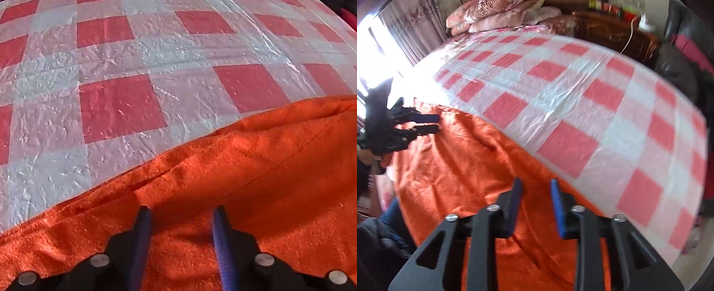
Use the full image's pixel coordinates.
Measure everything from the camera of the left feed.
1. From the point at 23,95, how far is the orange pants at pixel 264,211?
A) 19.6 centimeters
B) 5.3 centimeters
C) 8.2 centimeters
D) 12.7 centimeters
A
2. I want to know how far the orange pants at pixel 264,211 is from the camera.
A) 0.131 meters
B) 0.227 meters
A
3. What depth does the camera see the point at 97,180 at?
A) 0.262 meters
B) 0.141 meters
B
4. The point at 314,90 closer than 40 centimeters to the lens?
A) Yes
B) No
A
